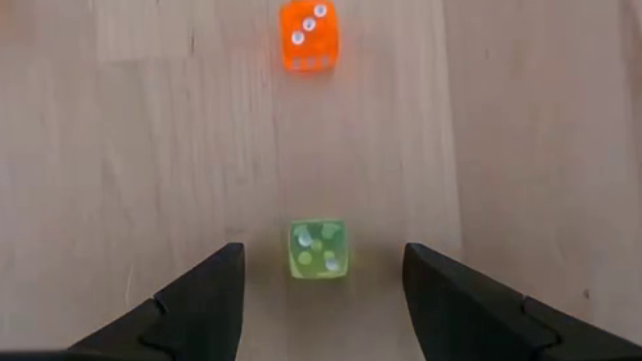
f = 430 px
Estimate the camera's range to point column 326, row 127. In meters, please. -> That's 0.114 meters.
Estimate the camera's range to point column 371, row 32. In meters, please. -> That's 0.116 meters.
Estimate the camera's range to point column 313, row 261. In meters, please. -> That's 0.106 meters.
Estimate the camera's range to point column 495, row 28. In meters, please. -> That's 0.118 meters.
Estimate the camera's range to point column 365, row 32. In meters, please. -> That's 0.116 meters.
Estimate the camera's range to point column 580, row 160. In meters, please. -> That's 0.118 meters.
